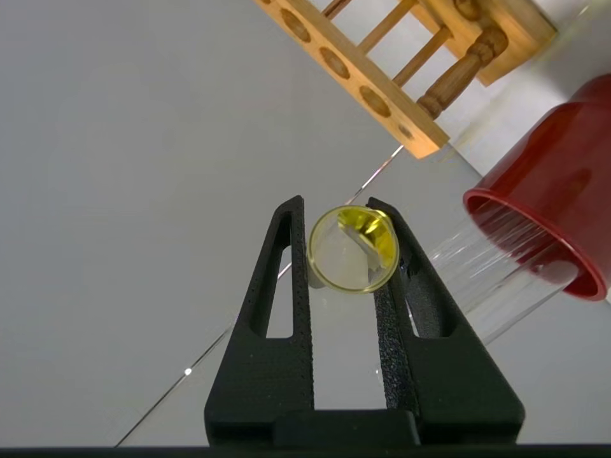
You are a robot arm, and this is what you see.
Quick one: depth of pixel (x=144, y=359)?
Approximately 17.0 in
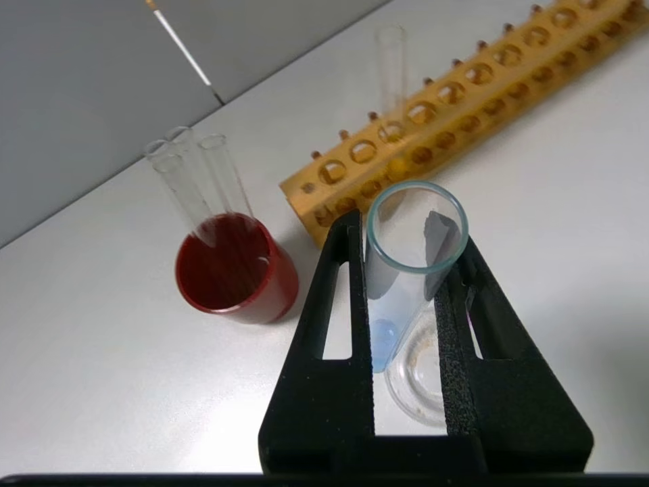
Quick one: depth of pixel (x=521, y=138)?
Approximately 16.3 in
